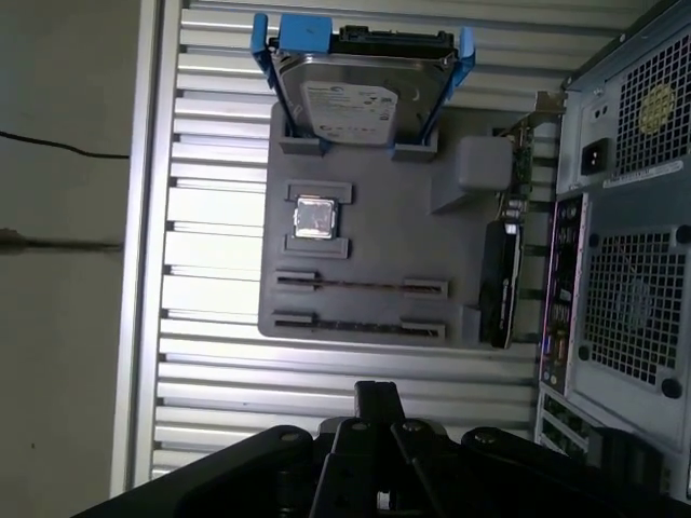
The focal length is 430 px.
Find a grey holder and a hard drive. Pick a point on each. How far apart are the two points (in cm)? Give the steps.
Grey holder: at (379, 248), depth ~ 37.0 cm
Hard drive: at (362, 96), depth ~ 26.6 cm
Gap across the image ~ 9.3 cm
Depth gap = 37.0 - 26.6 = 10.4 cm
Total distance = sqrt(gap across the image**2 + depth gap**2) = sqrt(9.3**2 + 10.4**2) = 14.0 cm
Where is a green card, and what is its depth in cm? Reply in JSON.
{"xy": [502, 292], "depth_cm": 30.0}
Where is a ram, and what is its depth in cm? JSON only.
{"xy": [362, 286], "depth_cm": 36.9}
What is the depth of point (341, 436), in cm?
10.6
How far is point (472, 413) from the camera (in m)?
0.378
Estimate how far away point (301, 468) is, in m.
0.103
